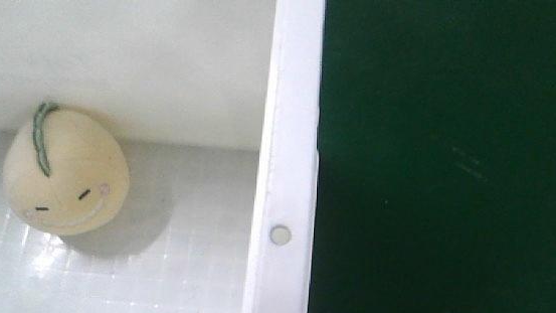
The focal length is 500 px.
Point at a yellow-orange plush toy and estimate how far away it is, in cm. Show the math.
Position in the image: (68, 180)
Opposite edges: (39, 229), (94, 119)
Size in the image = √((94 - 39)² + (229 - 119)²) = 123 px
Physical size ≈ 7.7 cm
Distance from the camera = focal length · physical size / size in the image = 500 · 7.7 / 123 = 31.3 cm
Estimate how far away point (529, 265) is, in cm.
36.3
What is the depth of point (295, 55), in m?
0.165
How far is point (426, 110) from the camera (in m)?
0.393
